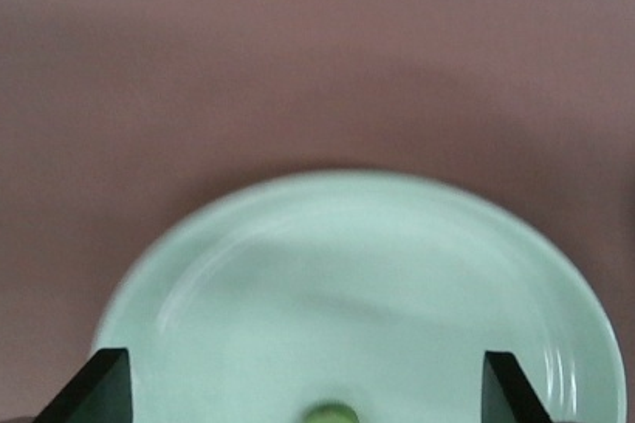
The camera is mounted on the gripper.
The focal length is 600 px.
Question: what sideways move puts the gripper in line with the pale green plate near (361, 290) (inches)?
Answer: right: 0.7 inches

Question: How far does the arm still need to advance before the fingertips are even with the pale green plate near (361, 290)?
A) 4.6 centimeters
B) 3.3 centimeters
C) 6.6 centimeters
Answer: C

